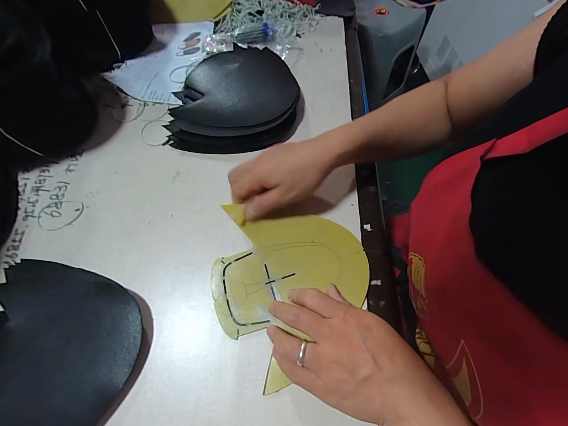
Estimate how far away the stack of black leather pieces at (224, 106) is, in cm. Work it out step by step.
Edges: (168, 109), (298, 109)
Physical span ≈ 21.4 cm
Span in the image = 298 - 168 = 130 px
Focal length ≈ 260 px
Distance from the camera = focal length × physical span / span in the image = 260 × 21.4 / 130 = 42.8 cm
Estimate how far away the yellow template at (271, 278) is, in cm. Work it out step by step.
Edges: (275, 218), (275, 392)
Physical span ≈ 19.1 cm
Span in the image = 392 - 218 = 174 px
Distance from the camera = focal length × physical span / span in the image = 260 × 19.1 / 174 = 28.5 cm
